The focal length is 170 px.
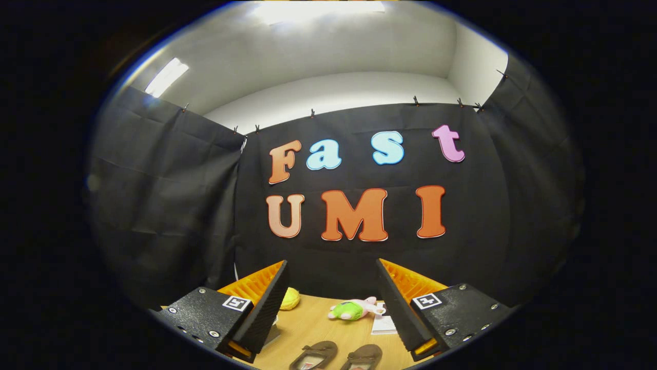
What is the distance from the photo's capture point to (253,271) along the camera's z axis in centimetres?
99.5

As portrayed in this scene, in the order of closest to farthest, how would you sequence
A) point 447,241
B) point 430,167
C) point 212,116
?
point 447,241, point 430,167, point 212,116

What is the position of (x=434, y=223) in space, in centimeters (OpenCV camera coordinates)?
(52.2, 19.0, 74.6)

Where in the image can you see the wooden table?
(317, 323)

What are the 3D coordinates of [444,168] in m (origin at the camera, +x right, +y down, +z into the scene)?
(0.625, -0.152, 0.796)

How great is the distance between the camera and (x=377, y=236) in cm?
81.9

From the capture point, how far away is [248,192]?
1.189 m

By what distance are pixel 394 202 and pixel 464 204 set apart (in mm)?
410

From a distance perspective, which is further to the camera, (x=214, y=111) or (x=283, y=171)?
(x=214, y=111)

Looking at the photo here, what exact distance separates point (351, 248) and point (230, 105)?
3368mm

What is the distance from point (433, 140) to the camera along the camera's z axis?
85.5 centimetres

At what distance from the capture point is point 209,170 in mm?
1027

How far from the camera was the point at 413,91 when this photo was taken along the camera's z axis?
1.511 meters

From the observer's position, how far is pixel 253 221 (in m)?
1.103

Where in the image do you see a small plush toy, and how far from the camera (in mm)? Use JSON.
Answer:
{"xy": [353, 309], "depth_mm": 467}

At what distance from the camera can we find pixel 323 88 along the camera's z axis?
1824 mm

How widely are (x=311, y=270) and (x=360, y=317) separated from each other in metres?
0.484

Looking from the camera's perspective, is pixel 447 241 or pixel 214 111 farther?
pixel 214 111

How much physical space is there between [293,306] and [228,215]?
0.871m
